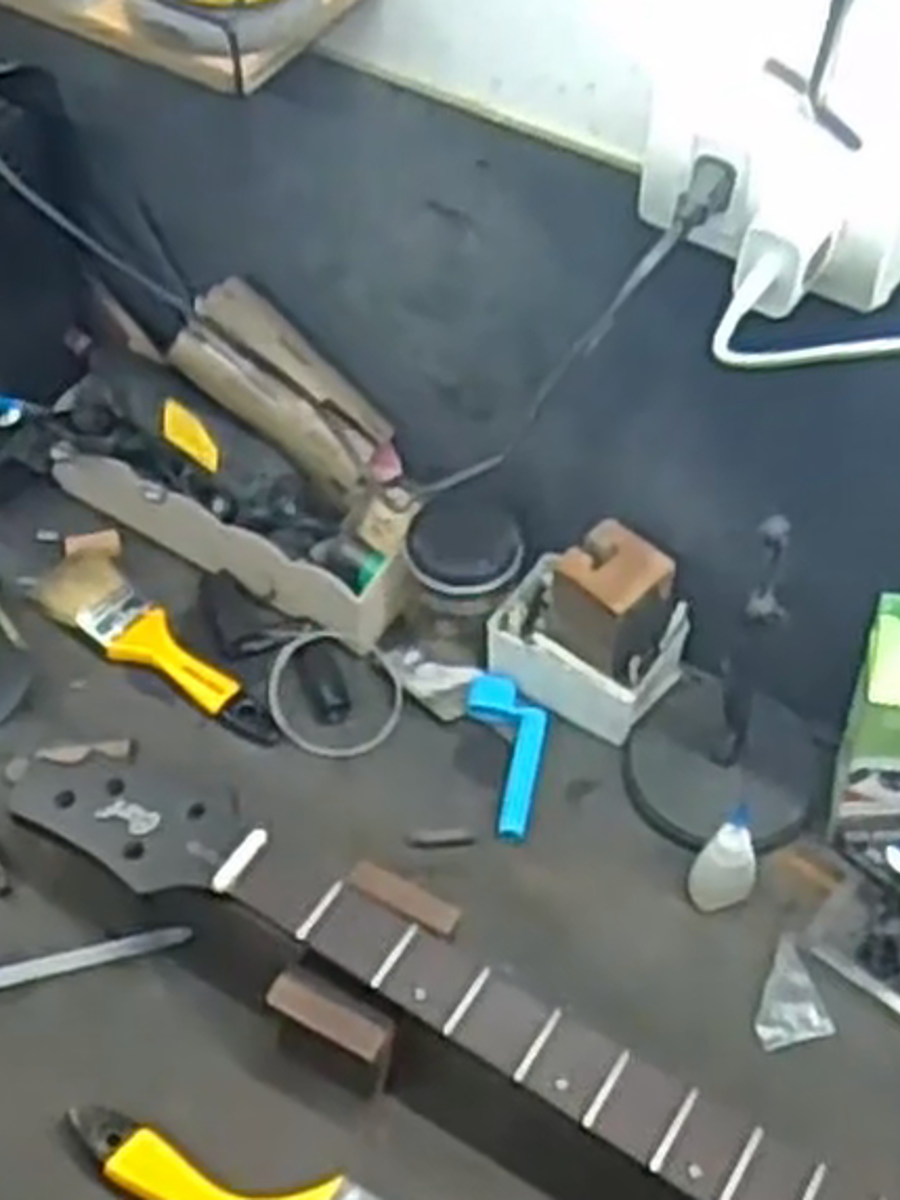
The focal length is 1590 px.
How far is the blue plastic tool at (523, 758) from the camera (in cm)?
95.4
